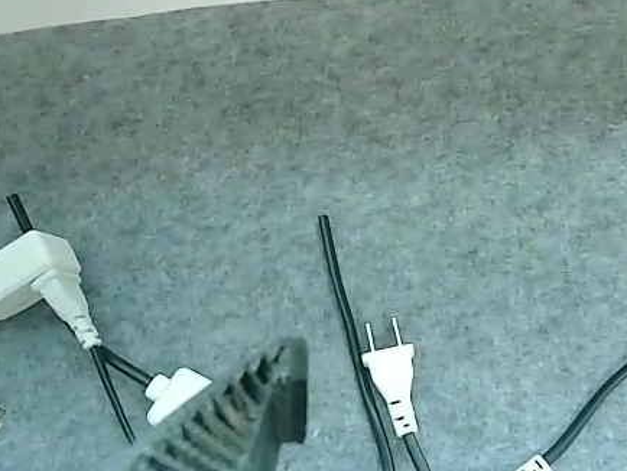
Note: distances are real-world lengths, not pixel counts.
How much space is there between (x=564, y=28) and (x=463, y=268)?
148 millimetres

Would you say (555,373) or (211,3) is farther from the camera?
(211,3)

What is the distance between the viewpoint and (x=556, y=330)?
29.5 cm

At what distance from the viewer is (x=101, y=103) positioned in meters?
0.37

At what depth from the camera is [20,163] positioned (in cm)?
36.6

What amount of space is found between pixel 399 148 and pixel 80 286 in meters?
0.17

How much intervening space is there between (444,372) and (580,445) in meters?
0.07

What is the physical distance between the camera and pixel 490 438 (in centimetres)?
28.4

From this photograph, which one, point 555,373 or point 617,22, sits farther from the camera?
point 617,22

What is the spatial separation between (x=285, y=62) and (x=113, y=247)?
0.14 metres

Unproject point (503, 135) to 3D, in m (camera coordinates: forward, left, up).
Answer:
(0.331, -0.098, 0.052)

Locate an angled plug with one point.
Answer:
[18,281]

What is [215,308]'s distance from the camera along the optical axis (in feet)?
1.05

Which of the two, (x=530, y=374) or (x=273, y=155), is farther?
(x=273, y=155)

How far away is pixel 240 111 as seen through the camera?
358mm

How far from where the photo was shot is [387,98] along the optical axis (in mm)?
348

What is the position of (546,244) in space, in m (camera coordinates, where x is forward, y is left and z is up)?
(0.309, -0.113, -0.005)

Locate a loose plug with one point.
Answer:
[389, 363]

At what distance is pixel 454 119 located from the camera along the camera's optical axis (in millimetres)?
338
